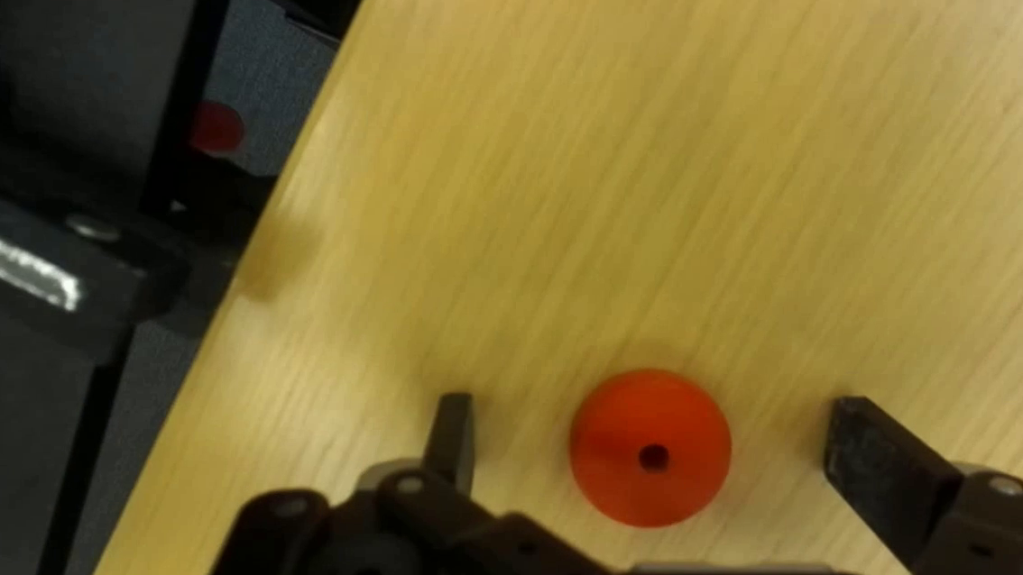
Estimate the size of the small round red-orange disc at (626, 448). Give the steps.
Real size ≈ 3.6 cm
Edges: (570, 448), (731, 448)
Size in pixels = 731 - 570 = 161 px
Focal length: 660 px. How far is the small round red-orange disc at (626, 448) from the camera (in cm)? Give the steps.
Distance from the camera = focal length * real size / size in pixels = 660 * 3.6 / 161 = 14.8 cm
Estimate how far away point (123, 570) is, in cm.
17.0
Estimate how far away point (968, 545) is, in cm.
9.2
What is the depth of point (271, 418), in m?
0.160
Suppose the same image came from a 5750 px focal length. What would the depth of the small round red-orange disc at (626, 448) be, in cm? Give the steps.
Distance from the camera = focal length * real size / size in pixels = 5750 * 3.6 / 161 = 128.6 cm
